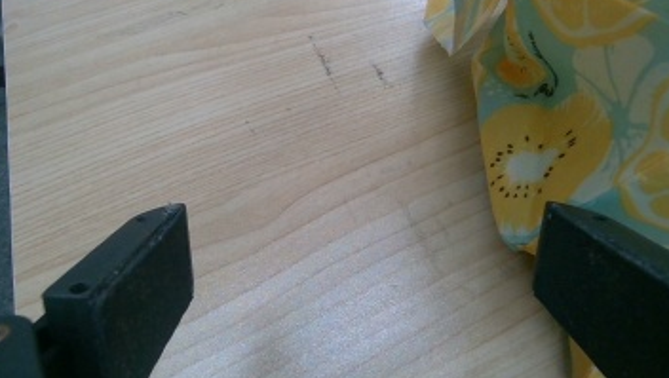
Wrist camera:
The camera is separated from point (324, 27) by 20.8 cm.
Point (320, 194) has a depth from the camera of 16.1 cm.
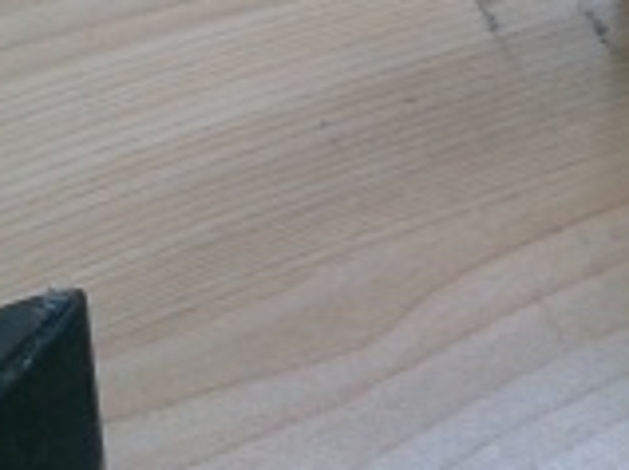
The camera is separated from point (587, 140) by 16.9 cm.
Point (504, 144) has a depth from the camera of 17.2 cm.
